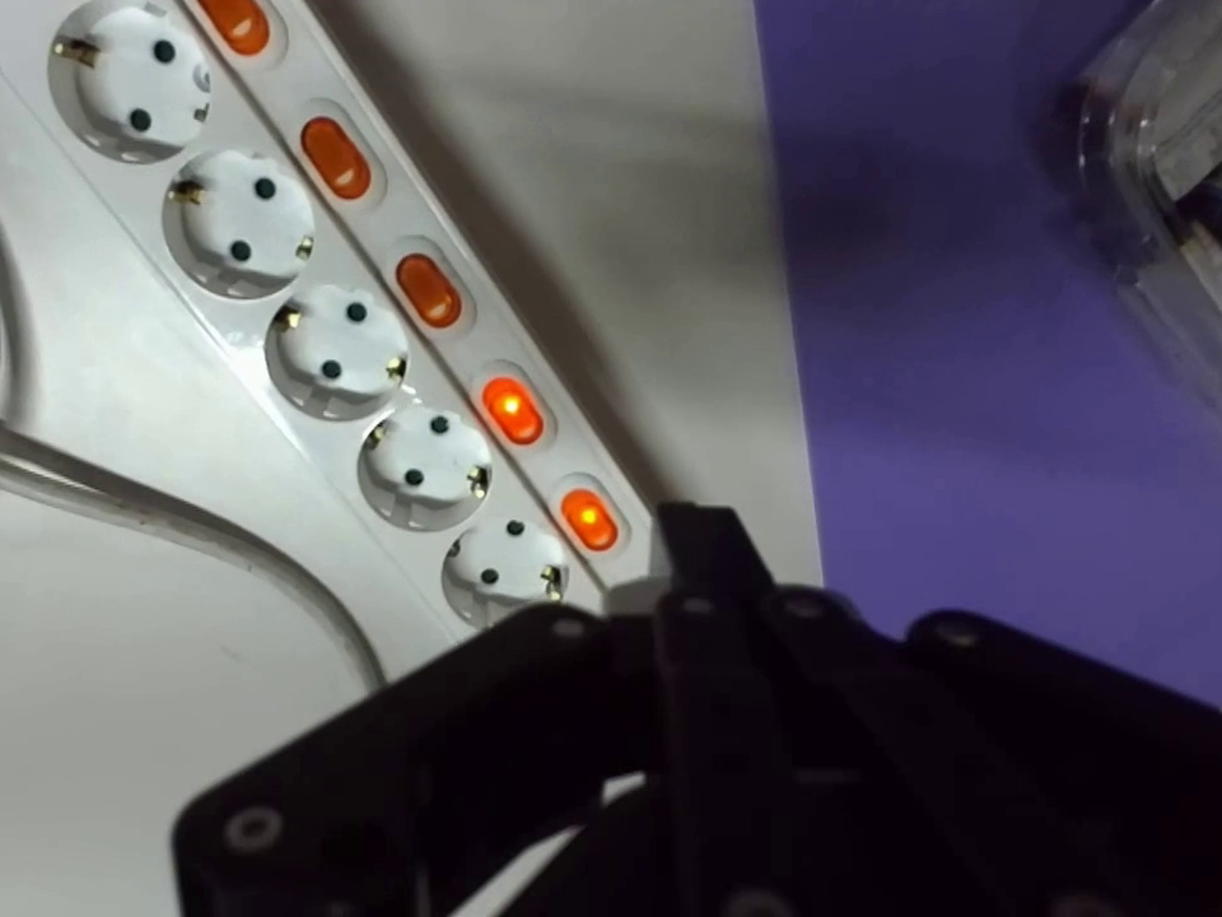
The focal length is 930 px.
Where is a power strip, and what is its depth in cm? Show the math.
Position in the image: (201, 106)
Edges: (220, 347), (427, 186)
Apparent size = sqrt((427 - 220)^2 + (347 - 186)^2) = 262 px
True size ≈ 7.2 cm
Depth = focal length * true size / apparent size = 930 * 7.2 / 262 = 25.6 cm
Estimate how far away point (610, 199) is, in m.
0.289
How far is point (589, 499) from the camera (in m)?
0.285
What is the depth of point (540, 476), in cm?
28.4
